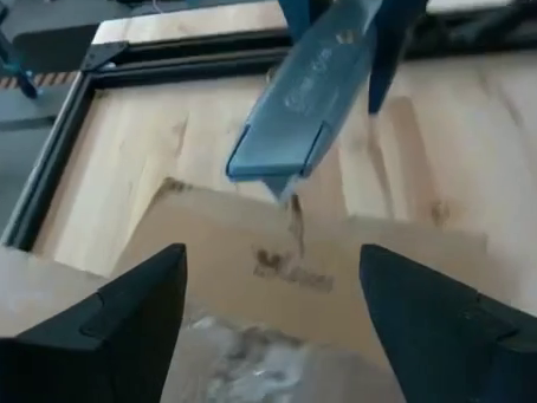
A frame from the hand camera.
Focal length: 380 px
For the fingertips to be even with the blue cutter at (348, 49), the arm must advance 6.9 cm.
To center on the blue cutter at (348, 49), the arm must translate right.
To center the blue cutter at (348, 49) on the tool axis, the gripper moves 3.4 cm right and 5.8 cm up.
